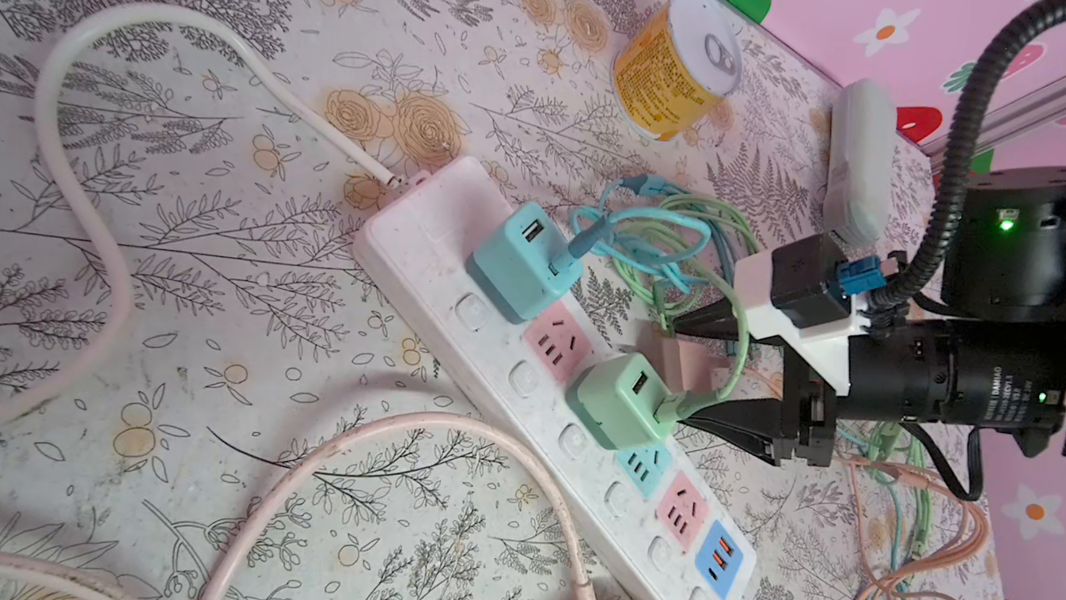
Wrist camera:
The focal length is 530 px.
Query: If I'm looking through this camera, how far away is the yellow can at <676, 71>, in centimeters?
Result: 36.0 centimeters
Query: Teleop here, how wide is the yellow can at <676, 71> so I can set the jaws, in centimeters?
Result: 7.0 centimeters
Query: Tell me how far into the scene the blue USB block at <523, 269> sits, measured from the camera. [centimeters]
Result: 24.0 centimeters
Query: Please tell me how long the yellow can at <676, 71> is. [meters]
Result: 0.098 meters
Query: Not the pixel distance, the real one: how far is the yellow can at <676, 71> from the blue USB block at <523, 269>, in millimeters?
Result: 212 millimeters
